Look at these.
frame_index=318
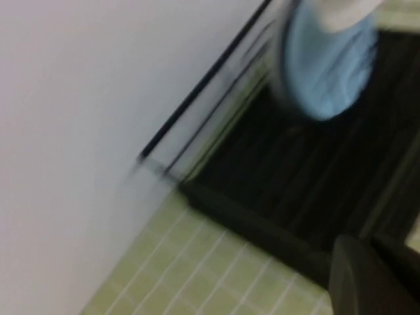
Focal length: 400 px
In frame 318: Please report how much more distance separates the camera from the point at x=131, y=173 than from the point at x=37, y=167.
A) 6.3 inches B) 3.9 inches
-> B) 3.9 inches
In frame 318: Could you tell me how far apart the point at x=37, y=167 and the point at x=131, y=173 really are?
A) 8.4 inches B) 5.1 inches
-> B) 5.1 inches
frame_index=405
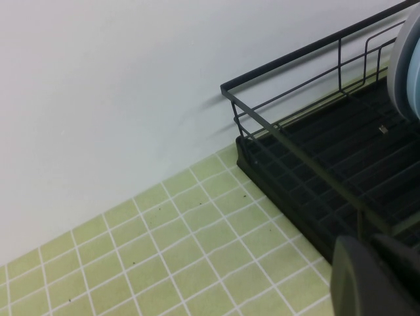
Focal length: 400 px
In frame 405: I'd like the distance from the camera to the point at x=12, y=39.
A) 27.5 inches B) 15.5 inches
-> B) 15.5 inches
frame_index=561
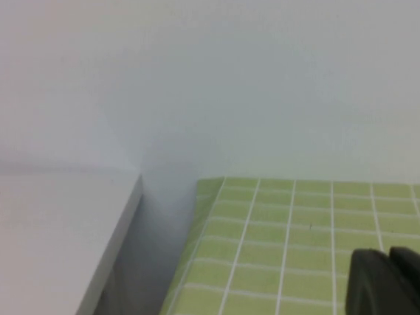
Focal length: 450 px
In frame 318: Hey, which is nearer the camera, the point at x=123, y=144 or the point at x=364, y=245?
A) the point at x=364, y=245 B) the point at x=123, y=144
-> A) the point at x=364, y=245
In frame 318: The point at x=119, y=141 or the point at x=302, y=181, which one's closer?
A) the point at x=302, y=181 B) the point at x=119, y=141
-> B) the point at x=119, y=141
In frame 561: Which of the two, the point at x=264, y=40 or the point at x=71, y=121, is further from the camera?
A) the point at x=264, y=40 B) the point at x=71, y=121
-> B) the point at x=71, y=121
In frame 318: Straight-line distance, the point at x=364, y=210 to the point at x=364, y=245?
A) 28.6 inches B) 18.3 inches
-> B) 18.3 inches
